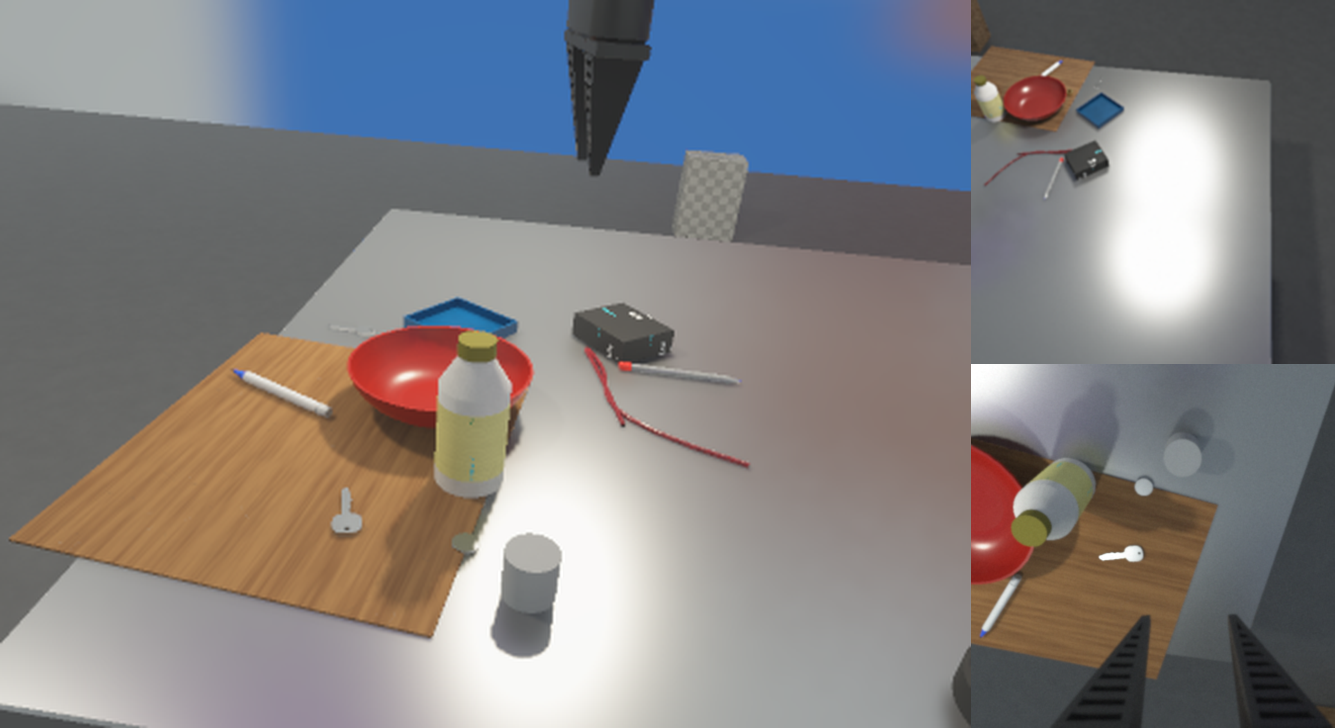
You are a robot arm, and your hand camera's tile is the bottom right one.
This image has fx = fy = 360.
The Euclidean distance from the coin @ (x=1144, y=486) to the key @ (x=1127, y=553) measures 9.3 centimetres.
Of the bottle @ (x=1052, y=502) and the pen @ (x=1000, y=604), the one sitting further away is the pen.
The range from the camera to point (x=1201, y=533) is 45.0 centimetres.
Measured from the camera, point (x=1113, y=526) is 45.5 centimetres away.
